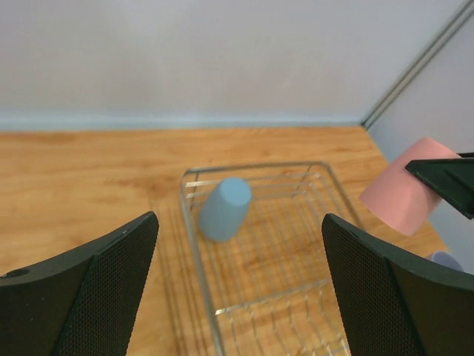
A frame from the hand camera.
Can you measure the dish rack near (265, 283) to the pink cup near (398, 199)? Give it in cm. 28.6 cm
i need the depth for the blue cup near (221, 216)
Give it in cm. 45.8 cm
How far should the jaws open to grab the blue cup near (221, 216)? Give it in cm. 6.8 cm
